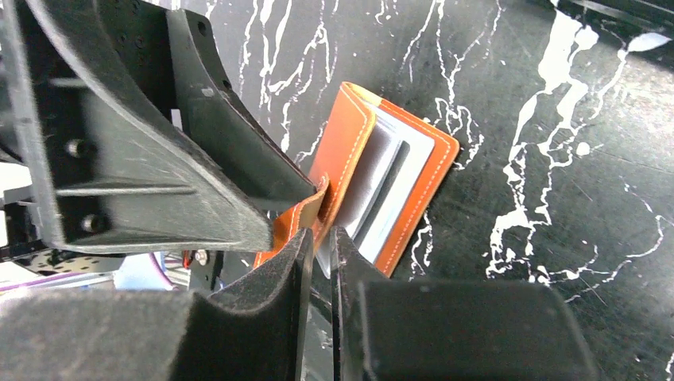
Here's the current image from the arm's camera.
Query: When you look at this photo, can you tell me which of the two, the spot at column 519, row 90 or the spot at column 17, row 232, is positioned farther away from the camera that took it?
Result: The spot at column 17, row 232
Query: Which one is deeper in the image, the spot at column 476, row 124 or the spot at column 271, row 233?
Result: The spot at column 476, row 124
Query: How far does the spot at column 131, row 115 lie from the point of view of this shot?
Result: Around 11.7 centimetres
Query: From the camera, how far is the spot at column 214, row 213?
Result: Around 12.9 centimetres
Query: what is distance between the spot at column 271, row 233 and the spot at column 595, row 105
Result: Around 13.5 centimetres
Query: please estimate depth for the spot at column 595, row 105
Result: Around 13.3 centimetres
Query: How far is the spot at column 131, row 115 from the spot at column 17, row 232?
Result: Around 25.7 centimetres
